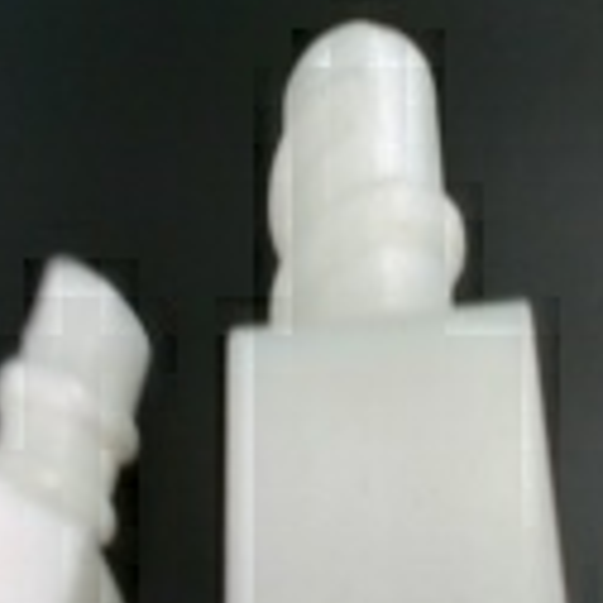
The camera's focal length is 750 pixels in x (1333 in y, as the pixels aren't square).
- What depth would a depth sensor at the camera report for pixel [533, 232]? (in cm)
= 16.0
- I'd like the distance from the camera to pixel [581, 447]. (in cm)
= 14.6
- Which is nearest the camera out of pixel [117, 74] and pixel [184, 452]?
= pixel [184, 452]
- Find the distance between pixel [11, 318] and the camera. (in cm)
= 15.8
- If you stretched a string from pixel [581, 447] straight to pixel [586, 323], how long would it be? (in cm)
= 1.6
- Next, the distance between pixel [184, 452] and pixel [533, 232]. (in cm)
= 7.7
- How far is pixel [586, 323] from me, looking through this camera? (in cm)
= 15.3
